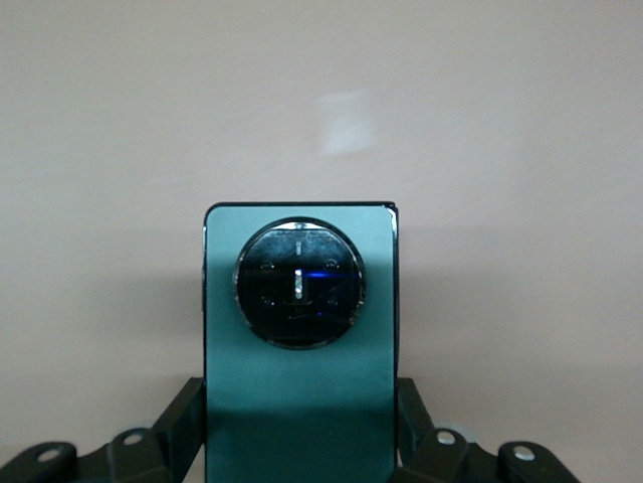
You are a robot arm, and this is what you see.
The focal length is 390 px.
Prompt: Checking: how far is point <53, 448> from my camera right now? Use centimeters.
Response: 10.5 centimeters

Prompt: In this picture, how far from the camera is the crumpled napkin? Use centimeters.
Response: I can't see the crumpled napkin here.

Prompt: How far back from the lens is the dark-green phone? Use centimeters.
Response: 12.8 centimeters

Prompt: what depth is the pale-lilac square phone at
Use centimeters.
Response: I can't see the pale-lilac square phone here.

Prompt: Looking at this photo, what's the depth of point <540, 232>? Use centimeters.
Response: 20.5 centimeters

